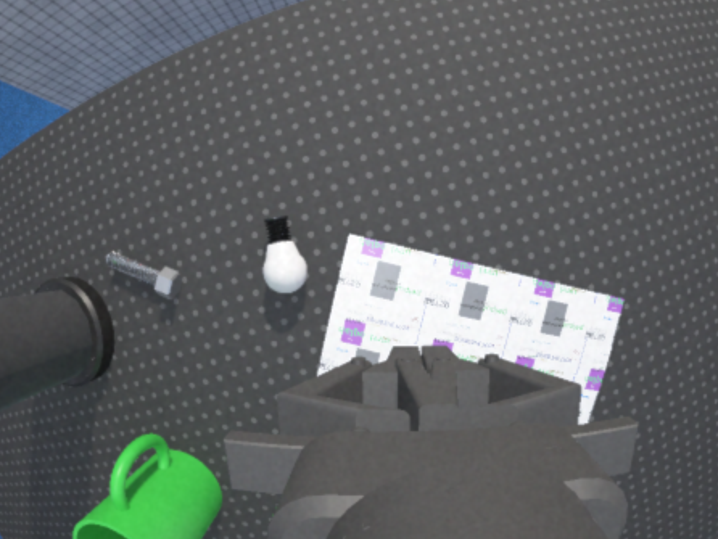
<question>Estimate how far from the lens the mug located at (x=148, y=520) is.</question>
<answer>Close to 221 mm.</answer>
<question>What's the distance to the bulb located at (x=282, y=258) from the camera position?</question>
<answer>I'd say 268 mm.</answer>
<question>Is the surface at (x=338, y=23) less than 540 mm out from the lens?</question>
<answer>Yes.</answer>
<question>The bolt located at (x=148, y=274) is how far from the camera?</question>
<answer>About 288 mm from the camera.</answer>
